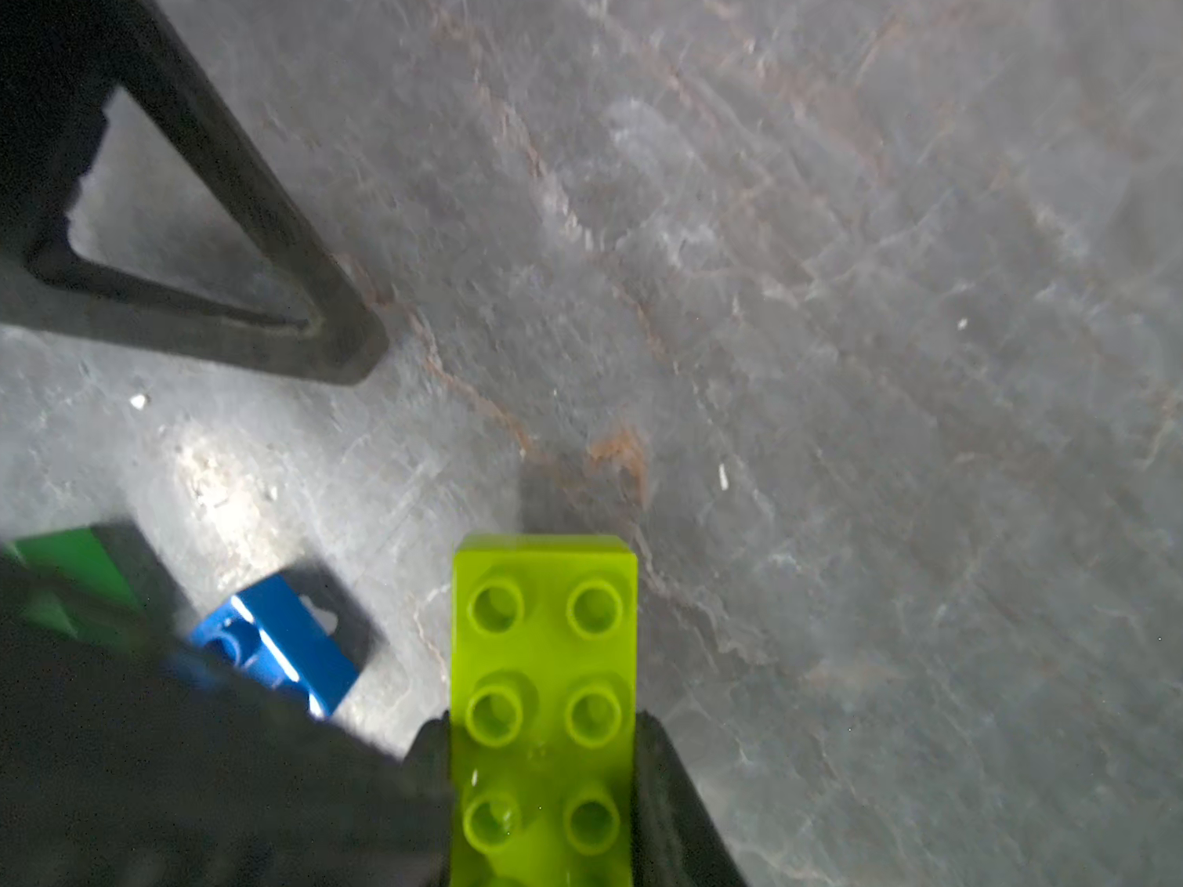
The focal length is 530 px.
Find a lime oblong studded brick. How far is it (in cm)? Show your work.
Pixel: (546, 595)
Opposite edges: (451, 725), (633, 727)
Span in the image = √((633 − 451)² + (727 − 725)²) = 182 px
Physical span ≈ 3.0 cm
Distance = focal length × physical span / span in the image = 530 × 3.0 / 182 = 8.7 cm
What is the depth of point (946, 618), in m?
0.134
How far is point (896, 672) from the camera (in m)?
0.133
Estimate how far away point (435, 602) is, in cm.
12.9
